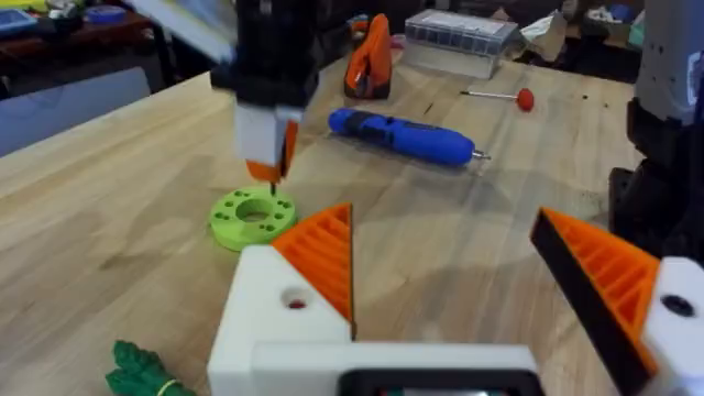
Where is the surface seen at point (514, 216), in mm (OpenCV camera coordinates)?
(188, 16, 457)

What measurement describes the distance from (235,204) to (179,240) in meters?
0.066

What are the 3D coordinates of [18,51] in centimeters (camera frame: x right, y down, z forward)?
(-94.0, -42.8, 113.8)

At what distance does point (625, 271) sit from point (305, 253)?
0.129 m

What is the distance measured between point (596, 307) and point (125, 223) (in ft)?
1.390

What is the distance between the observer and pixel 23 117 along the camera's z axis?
4.199ft

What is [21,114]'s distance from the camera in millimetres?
1274

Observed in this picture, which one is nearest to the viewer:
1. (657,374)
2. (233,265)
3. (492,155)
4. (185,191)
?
(657,374)

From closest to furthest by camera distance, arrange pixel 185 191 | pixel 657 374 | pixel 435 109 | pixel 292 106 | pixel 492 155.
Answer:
pixel 657 374 → pixel 292 106 → pixel 185 191 → pixel 492 155 → pixel 435 109

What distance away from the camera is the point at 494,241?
16.60 inches

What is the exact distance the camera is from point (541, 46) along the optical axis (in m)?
1.243

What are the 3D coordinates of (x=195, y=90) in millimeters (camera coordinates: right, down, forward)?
(-266, -193, 694)

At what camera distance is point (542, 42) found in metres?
1.239

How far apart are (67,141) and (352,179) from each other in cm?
39.4

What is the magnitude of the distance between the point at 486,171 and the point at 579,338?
251mm

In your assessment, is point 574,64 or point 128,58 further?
point 128,58

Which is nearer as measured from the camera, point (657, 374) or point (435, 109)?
point (657, 374)

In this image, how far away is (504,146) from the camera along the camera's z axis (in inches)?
22.99

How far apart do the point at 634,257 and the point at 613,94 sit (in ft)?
2.482

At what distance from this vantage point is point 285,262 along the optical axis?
149mm

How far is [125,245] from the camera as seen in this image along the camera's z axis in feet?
1.297

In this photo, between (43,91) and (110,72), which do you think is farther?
(110,72)

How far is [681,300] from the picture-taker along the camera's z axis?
139mm
